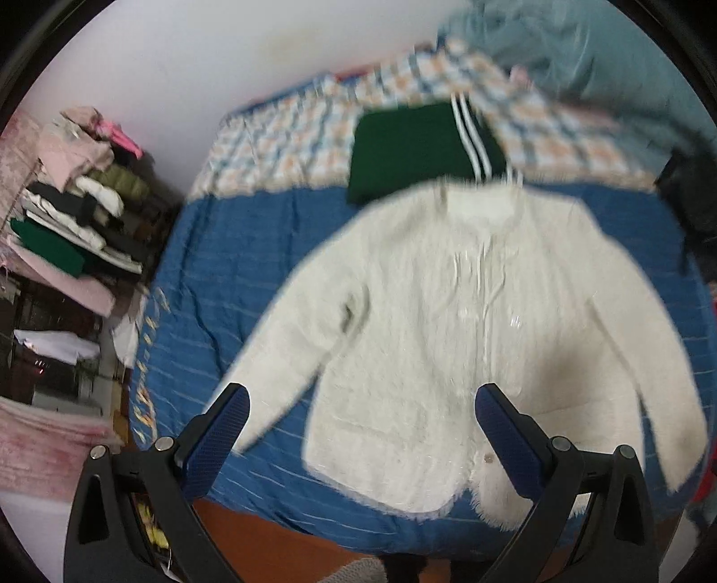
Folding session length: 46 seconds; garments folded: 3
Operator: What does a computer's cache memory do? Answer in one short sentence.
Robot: It stores frequently used data so the processor can reach it quickly.
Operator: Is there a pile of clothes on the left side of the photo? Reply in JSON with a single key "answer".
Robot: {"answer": "yes"}
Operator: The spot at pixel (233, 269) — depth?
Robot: 60.9 cm.
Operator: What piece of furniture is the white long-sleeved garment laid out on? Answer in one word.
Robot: Bed
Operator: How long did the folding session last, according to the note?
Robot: 46 seconds
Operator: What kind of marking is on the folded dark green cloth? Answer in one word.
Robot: Stripes
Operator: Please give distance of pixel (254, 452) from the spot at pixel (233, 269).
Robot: Roughly 41.3 cm in a straight line.
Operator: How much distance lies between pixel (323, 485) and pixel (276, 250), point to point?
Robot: Straight line: 47.7 cm.
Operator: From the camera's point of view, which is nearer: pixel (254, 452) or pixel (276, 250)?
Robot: Pixel (254, 452) is nearer the lens.
